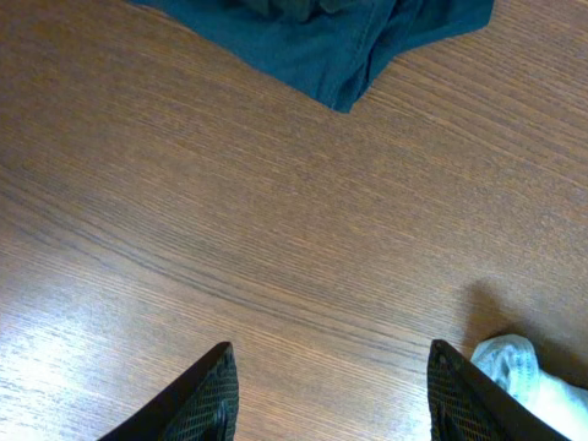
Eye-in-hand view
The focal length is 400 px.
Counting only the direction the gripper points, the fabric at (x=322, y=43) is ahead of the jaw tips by 16.5 cm.
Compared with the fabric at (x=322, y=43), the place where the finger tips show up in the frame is lower.
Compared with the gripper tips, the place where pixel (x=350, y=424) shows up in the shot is lower.
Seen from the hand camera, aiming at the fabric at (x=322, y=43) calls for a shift up.
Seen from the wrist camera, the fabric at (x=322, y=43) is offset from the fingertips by 0.7 cm to the left.
